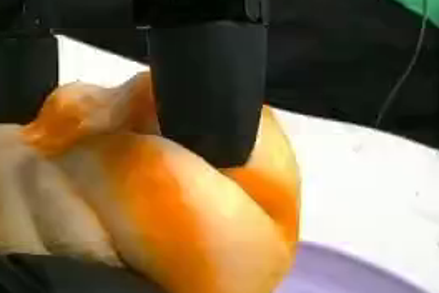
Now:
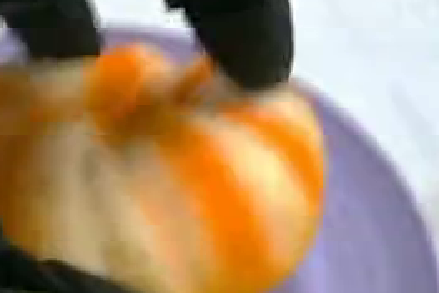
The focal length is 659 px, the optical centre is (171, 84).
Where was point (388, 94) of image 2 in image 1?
out of view
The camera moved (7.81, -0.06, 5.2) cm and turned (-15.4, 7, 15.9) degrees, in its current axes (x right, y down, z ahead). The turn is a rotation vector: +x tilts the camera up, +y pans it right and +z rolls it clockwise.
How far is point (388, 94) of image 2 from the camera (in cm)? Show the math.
Match in image 1: out of view, so can't triangulate
Depth by eye ~ 33.9 cm
